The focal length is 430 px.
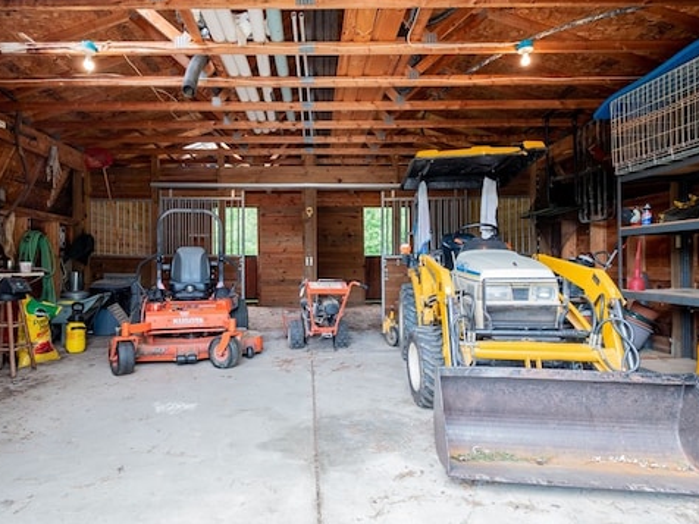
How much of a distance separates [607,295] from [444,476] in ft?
5.03

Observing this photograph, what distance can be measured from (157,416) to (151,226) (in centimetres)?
529

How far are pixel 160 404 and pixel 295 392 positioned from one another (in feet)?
3.28

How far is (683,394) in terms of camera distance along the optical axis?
2.08 meters

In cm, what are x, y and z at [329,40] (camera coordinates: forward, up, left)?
(365, 187, 17)

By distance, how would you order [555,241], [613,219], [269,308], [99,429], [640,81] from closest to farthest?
[99,429]
[640,81]
[613,219]
[555,241]
[269,308]

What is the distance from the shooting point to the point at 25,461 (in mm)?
2212

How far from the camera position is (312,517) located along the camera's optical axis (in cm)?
173

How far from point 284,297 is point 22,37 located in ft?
20.3

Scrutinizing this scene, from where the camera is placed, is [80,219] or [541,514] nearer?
[541,514]

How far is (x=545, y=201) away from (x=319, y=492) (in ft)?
18.5

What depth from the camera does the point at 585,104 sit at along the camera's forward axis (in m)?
4.81

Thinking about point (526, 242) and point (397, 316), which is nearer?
point (397, 316)

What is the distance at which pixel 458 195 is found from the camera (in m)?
7.30

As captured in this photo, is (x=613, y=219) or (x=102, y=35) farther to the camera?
(x=613, y=219)

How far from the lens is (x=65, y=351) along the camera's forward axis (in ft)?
16.3

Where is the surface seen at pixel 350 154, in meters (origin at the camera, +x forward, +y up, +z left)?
(7.47, 1.85, -0.01)

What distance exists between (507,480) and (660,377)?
96 cm

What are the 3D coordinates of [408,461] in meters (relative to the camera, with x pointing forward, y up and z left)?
(2.22, -1.03, -0.31)

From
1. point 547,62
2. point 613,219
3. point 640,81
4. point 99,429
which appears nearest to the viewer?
point 99,429

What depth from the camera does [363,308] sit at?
9.04m

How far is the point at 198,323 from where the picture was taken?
14.1 ft

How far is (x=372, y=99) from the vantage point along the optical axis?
4861 mm
